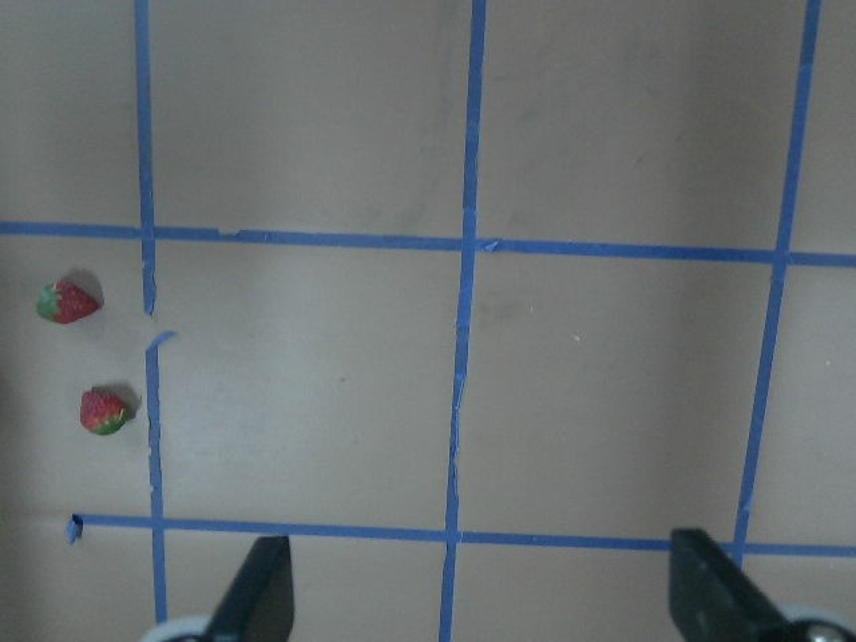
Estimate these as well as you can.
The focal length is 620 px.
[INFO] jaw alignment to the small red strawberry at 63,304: Left: 28.5 centimetres / up: 4.1 centimetres
